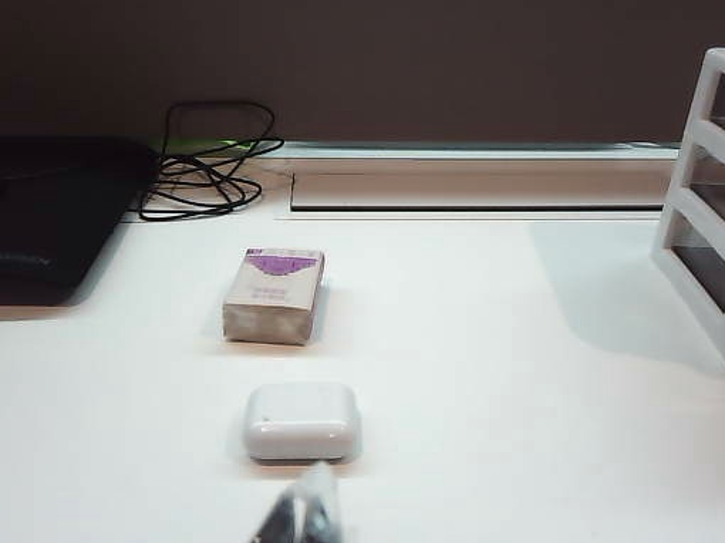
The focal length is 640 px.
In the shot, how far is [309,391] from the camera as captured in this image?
32.2cm

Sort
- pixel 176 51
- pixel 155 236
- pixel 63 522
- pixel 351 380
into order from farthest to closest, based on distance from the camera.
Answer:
1. pixel 176 51
2. pixel 155 236
3. pixel 351 380
4. pixel 63 522

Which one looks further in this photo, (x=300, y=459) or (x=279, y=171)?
(x=279, y=171)

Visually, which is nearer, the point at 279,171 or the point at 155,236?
the point at 155,236

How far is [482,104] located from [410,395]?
394 mm

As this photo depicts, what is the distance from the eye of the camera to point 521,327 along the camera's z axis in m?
0.413

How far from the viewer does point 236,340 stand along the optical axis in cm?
39.3

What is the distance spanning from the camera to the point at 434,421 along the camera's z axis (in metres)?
0.337

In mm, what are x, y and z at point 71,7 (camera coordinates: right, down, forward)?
(-262, -238, 583)

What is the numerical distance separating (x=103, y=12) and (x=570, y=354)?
19.73 inches

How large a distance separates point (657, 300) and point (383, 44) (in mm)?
346

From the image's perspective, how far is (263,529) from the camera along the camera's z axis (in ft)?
0.904

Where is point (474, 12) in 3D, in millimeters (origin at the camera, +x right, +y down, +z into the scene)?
(105, -245, 606)

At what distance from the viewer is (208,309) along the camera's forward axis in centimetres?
42.3

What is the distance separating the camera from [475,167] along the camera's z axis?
2.177 ft

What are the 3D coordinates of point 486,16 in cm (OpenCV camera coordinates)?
(11.8, -24.2, 60.9)

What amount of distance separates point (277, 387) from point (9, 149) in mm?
433

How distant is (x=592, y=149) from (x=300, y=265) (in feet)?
1.401

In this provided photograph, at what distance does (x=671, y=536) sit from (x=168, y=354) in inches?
10.78

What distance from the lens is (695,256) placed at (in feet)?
1.459

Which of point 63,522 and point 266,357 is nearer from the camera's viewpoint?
point 63,522

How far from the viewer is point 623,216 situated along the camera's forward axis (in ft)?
1.853

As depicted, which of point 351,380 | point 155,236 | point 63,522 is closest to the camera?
point 63,522
